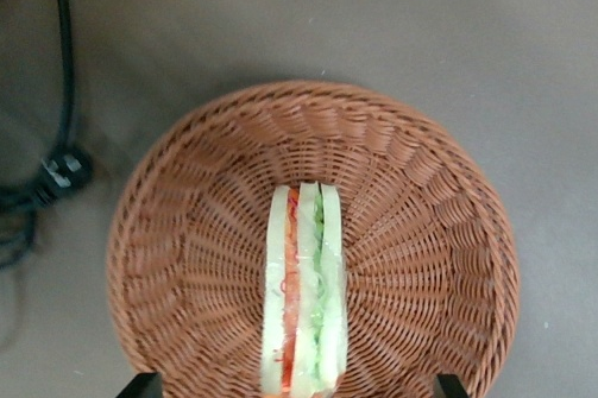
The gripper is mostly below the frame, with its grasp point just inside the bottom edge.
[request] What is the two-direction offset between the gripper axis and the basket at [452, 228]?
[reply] right: 10.0 cm; up: 2.5 cm
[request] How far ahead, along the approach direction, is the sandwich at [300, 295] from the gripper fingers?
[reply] 12.5 cm
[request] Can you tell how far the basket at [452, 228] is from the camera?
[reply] 34.6 cm
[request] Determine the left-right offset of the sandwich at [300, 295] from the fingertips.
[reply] left: 1.0 cm
